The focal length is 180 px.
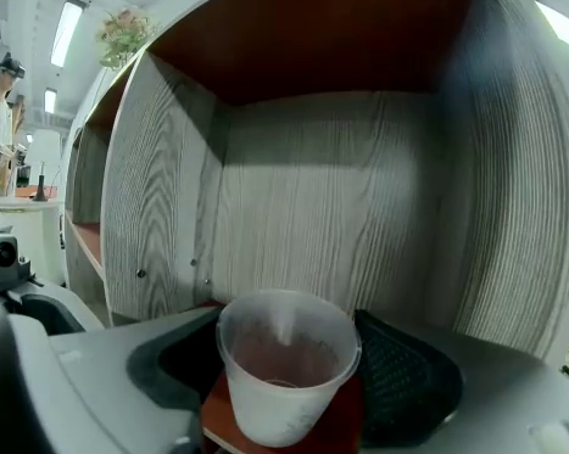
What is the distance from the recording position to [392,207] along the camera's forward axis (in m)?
0.148

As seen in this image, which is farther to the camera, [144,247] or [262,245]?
[262,245]

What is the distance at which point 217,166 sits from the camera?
220 millimetres

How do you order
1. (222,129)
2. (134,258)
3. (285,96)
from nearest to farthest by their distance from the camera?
1. (134,258)
2. (285,96)
3. (222,129)

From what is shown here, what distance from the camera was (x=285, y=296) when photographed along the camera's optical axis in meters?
0.102

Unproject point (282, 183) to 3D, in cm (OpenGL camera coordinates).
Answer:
(-0.3, 4.7, -19.4)

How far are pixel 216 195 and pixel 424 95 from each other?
25.8 cm

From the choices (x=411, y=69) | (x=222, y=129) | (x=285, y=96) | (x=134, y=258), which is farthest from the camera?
(x=222, y=129)

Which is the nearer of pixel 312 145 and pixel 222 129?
pixel 312 145

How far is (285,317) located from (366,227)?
0.108 metres

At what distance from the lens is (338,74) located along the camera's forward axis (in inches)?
5.47

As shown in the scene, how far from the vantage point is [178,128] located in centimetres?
16.2

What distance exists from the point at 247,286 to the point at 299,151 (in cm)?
16.7

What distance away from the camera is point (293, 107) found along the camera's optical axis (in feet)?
0.612

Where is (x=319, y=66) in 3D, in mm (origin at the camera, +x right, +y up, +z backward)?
(30, 145, -132)

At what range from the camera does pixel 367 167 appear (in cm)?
15.7

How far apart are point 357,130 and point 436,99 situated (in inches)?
3.36

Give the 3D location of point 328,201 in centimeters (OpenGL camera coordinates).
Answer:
(4.2, 2.5, -17.4)

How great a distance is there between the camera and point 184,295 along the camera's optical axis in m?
0.203

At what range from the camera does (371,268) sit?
0.158m

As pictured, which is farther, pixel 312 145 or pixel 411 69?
pixel 312 145

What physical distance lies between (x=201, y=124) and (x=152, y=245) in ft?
0.461

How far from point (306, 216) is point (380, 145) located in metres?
0.099
